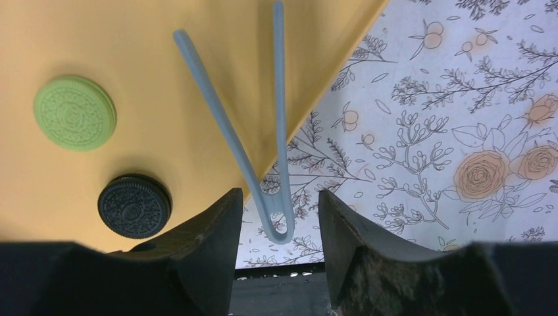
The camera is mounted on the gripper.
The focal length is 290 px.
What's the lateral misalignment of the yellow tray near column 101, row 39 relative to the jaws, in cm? left by 10
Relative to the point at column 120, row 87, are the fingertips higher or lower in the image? lower
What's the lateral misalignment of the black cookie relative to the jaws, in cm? left by 10
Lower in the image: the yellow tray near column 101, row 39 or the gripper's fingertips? the gripper's fingertips
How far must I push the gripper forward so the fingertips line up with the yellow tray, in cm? 8
